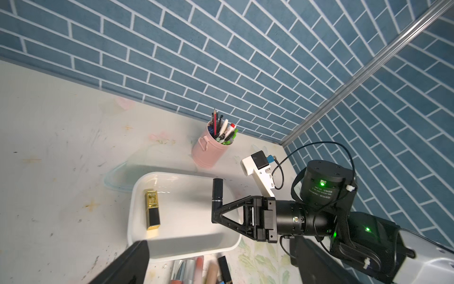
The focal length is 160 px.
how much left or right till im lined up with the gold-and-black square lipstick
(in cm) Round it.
14 left

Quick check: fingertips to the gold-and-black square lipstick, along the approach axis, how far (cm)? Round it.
17

